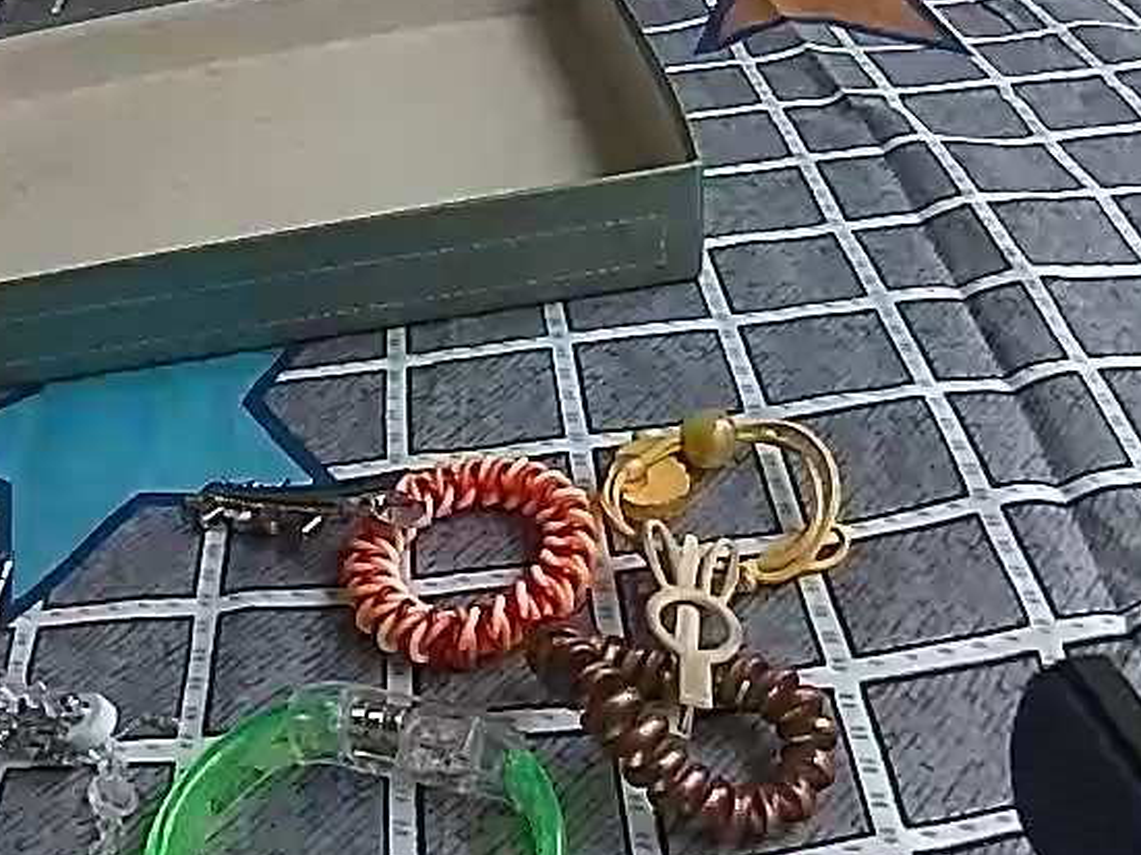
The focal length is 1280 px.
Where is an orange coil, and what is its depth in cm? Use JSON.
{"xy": [452, 636], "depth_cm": 24.7}
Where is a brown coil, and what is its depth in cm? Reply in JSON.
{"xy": [624, 684], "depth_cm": 21.2}
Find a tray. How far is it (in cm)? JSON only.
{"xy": [452, 133], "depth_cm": 43.6}
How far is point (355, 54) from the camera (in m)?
0.502
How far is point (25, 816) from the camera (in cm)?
22.8
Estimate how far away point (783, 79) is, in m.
0.442
